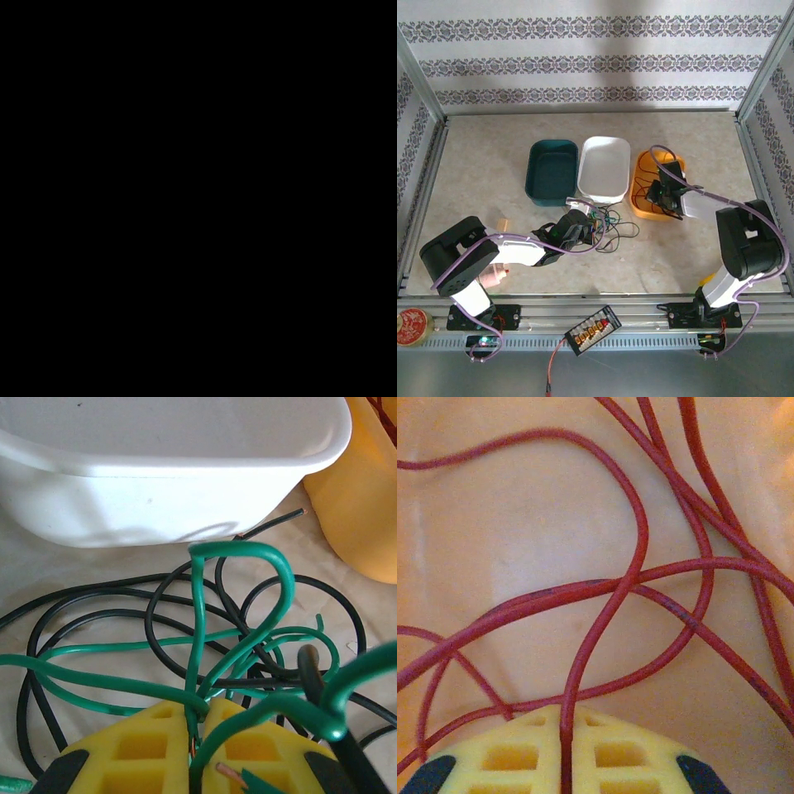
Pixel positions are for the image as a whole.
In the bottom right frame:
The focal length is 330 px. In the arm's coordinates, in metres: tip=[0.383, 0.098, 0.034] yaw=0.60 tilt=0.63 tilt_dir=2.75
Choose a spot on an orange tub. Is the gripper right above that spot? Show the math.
Orange tub: pixel (464, 537)
Going straight down, the gripper lands at: (584, 707)
Gap right in the image ≈ -0.050 m
Gap up in the image ≈ 0.062 m
Image right, in the arm's axes = (cos(yaw), sin(yaw)) = (cos(0.60), sin(0.60)) = (0.825, 0.565)
Image up, in the arm's axes = (-sin(yaw), cos(yaw)) = (-0.565, 0.825)
Move = gap right × image right + gap up × image up = -0.050 × (0.825, 0.565) + 0.062 × (-0.565, 0.825) = (-0.076, 0.023) m
Target = tip + move = (0.383, 0.098) + (-0.076, 0.023) = (0.307, 0.121) m
Distance to move = √((-0.076)² + 0.023²) = 0.079 m
Lined up (within 0.02 m)? 0.079 ≥ 0.02, so no
